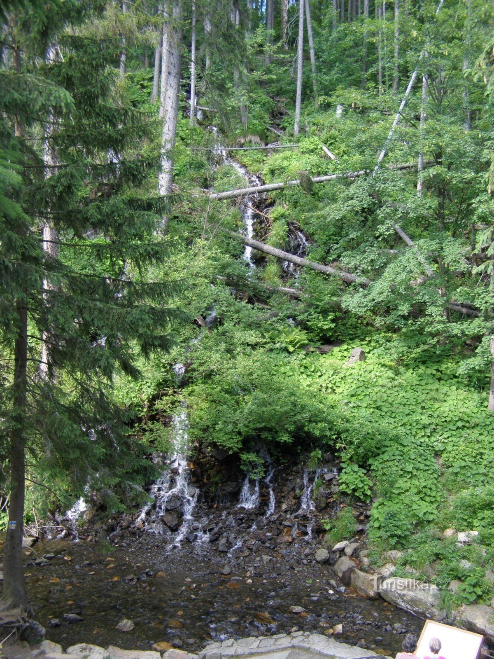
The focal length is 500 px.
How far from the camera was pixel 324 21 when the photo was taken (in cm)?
2705

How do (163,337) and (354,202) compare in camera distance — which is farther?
(354,202)

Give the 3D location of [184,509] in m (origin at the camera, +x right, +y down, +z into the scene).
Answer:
(-1.38, 3.95, 10.95)

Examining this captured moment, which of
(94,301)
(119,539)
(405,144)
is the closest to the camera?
(94,301)

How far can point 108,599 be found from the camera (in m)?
8.13

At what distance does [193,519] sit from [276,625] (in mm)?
3703

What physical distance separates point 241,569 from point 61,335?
5465mm

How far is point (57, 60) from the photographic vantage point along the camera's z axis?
699cm

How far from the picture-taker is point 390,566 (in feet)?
28.2

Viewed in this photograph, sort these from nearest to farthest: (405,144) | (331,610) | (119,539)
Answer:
(331,610) → (119,539) → (405,144)

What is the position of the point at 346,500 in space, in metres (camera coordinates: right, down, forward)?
(2.03, 3.48, 10.20)

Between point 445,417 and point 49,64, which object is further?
point 445,417

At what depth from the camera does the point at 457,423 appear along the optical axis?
10.5 metres

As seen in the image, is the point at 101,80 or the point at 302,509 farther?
the point at 302,509

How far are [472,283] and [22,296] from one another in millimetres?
9921

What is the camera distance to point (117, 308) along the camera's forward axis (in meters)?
6.55

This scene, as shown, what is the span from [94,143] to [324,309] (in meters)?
8.79

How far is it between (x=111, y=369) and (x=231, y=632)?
13.8 feet

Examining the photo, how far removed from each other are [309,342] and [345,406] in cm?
279

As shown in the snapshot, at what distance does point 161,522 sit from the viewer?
419 inches

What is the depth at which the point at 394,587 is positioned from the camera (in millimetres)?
8195

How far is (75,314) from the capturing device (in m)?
6.63

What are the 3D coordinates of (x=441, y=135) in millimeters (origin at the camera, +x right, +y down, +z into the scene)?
(4500, -4491, 11562)
